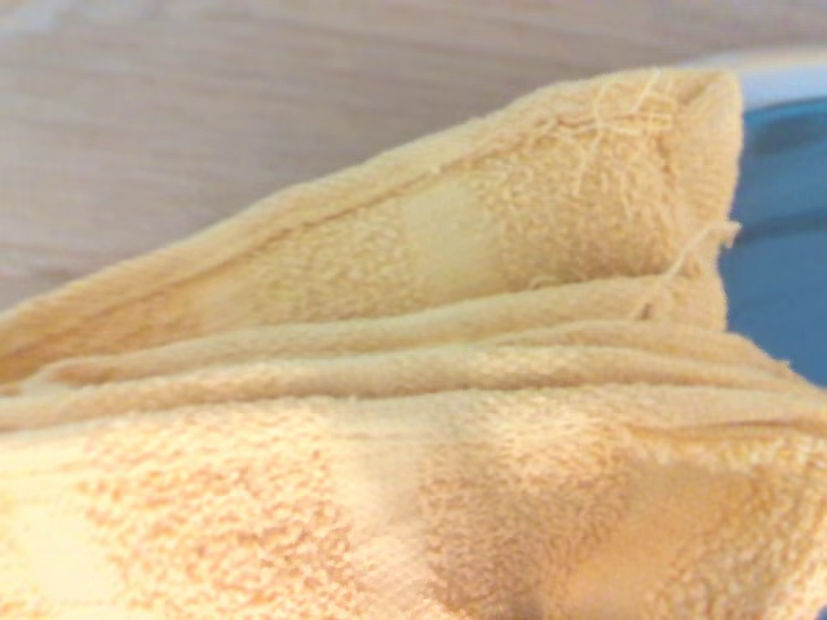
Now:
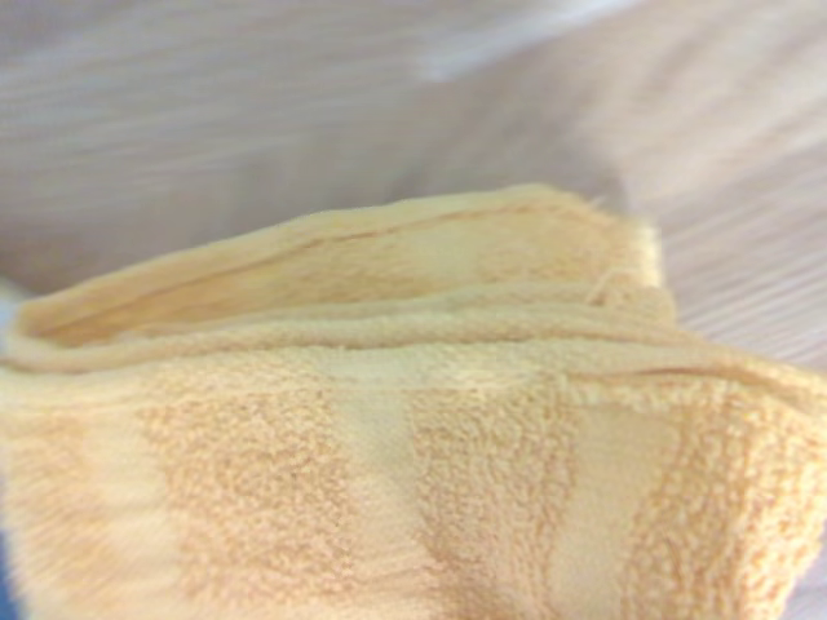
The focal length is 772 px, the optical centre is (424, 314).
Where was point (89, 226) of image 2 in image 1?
out of view
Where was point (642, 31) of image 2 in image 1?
out of view
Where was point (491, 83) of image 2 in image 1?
out of view
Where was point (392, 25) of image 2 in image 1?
out of view
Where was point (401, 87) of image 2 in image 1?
out of view
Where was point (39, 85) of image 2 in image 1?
out of view
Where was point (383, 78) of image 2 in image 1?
out of view
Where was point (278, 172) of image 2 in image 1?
out of view
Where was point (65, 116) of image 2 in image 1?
out of view
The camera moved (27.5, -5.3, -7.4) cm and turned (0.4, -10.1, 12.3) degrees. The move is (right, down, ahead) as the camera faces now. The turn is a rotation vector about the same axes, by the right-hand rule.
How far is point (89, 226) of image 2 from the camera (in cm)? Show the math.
Same point in image 1: out of view, so can't triangulate
Depth ≈ 22.5 cm
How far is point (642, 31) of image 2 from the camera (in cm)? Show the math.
Same point in image 1: out of view, so can't triangulate
Depth ≈ 21.2 cm
